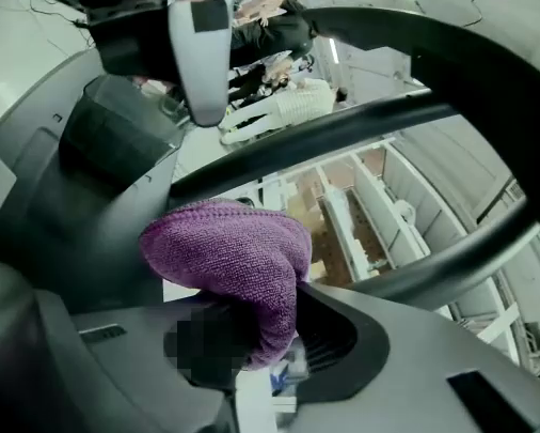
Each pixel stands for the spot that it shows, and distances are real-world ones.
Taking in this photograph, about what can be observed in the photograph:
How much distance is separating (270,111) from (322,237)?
170.5cm

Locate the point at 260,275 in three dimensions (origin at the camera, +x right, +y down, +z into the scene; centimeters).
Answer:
(-0.5, 3.0, 8.1)

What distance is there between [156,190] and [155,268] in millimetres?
170

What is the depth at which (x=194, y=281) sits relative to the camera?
0.274 feet

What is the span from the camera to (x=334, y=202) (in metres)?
1.36

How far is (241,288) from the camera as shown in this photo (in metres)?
0.08

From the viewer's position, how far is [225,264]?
0.08 m

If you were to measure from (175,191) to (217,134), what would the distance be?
1948 mm

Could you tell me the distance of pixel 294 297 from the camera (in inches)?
3.43

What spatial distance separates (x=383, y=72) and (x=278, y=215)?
3.71m

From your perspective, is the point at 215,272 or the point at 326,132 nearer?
the point at 215,272

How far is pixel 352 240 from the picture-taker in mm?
1110

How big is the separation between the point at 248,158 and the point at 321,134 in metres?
0.10

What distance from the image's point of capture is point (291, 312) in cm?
8.6

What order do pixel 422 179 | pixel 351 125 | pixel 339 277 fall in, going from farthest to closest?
pixel 339 277, pixel 422 179, pixel 351 125

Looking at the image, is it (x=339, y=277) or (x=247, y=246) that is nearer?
(x=247, y=246)

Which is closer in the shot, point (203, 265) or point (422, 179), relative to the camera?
point (203, 265)

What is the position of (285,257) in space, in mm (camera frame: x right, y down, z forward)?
(9, 23, 91)

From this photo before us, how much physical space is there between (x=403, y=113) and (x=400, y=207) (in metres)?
1.36

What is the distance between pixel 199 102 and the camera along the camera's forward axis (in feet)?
0.25

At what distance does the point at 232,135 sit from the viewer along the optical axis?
1.91 metres

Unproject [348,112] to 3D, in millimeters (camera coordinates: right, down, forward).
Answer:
(100, -133, 169)

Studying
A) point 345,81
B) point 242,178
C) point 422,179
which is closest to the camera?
point 242,178
